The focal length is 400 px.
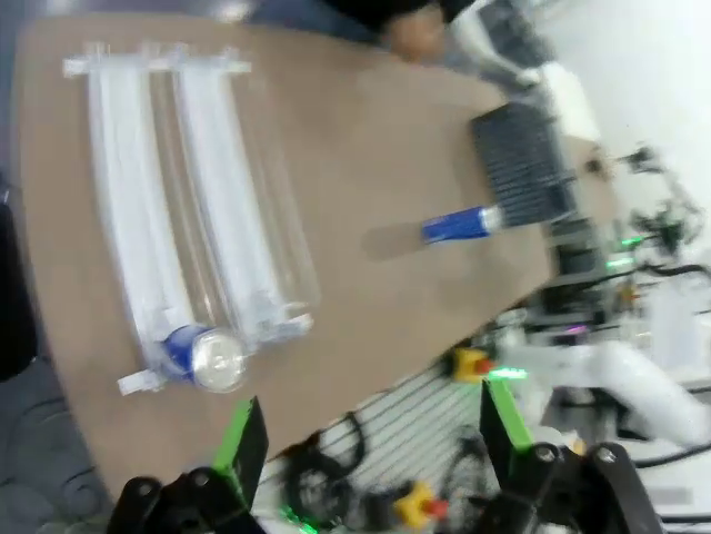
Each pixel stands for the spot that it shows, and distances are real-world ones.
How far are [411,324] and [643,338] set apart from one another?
246.1cm

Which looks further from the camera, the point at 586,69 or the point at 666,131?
the point at 586,69

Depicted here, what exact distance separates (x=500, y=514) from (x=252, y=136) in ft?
1.70

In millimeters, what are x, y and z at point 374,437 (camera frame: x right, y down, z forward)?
(38, 322, 750)

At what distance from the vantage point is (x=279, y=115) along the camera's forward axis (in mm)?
537

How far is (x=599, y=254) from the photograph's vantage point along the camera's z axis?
221.2cm

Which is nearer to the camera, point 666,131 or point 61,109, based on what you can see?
point 61,109

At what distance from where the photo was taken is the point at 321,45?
612 mm

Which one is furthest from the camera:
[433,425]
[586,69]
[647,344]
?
[586,69]

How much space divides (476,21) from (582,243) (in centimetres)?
176.7

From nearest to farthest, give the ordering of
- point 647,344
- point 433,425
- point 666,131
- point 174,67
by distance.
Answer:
point 174,67
point 433,425
point 647,344
point 666,131

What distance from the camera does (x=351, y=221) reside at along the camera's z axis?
1.968ft

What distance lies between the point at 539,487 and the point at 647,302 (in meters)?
2.92

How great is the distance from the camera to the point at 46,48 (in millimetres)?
316

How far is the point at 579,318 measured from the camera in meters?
2.55

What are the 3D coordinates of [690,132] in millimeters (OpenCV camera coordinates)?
(3011, -1265, 2567)

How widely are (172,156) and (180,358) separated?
25.3 centimetres

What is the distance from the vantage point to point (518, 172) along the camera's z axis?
834 millimetres

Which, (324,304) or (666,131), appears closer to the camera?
(324,304)

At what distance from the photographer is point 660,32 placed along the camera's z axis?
2481 millimetres

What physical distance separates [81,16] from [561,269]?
285.1cm

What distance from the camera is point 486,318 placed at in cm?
81.4

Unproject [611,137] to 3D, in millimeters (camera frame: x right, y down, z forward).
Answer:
(2423, -1289, 3141)
